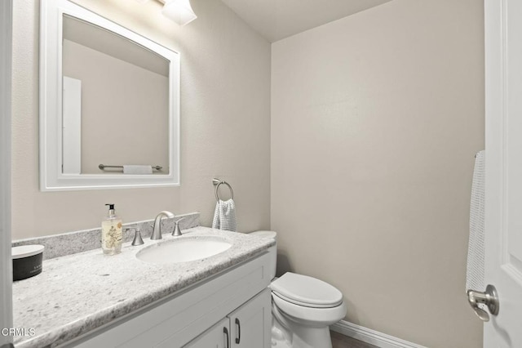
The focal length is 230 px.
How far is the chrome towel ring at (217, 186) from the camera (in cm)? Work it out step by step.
Edges: (217, 178), (217, 201)
Actual span ≈ 16.0 cm
Span in pixels = 201 - 178 = 23 px
Distance = focal length · actual span / span in pixels = 230 · 16.0 / 23 = 160.0 cm
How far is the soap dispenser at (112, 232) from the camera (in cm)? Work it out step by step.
Edges: (112, 203), (112, 255)
Actual span ≈ 20.5 cm
Span in pixels = 255 - 203 = 52 px
Distance = focal length · actual span / span in pixels = 230 · 20.5 / 52 = 90.7 cm
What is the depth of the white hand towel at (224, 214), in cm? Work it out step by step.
Edges: (231, 198), (231, 231)
Actual span ≈ 21.5 cm
Span in pixels = 231 - 198 = 33 px
Distance = focal length · actual span / span in pixels = 230 · 21.5 / 33 = 149.8 cm
